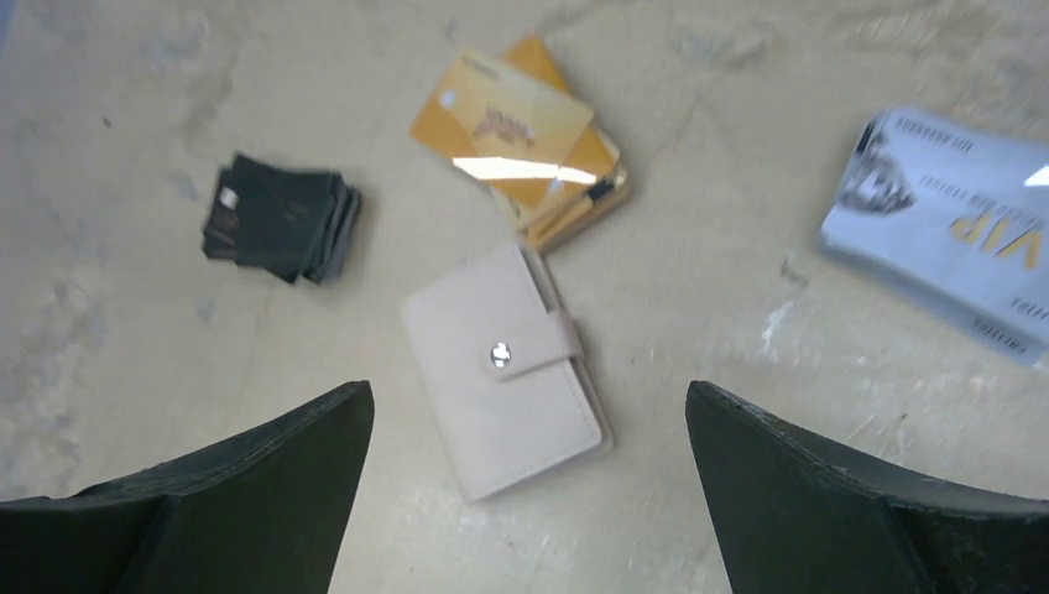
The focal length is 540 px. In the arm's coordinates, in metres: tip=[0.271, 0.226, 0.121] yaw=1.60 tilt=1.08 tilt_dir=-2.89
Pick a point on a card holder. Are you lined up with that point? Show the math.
Card holder: at (496, 347)
Going straight down, the gripper lands at: (619, 408)
Offset right in the image ≈ -0.052 m
Offset up in the image ≈ 0.029 m
Image right, in the arm's axes = (cos(yaw), sin(yaw)) = (cos(1.60), sin(1.60)) = (-0.029, 1.000)
Image up, in the arm's axes = (-sin(yaw), cos(yaw)) = (-1.000, -0.029)
Move = offset right × image right + offset up × image up = -0.052 × (-0.029, 1.000) + 0.029 × (-1.000, -0.029) = (-0.027, -0.053) m
Target = tip + move = (0.271, 0.226) + (-0.027, -0.053) = (0.244, 0.173) m
Length of the move = √((-0.027)² + (-0.053)²) = 0.059 m
Lined up (within 0.02 m)? 0.059 ≥ 0.02, so no
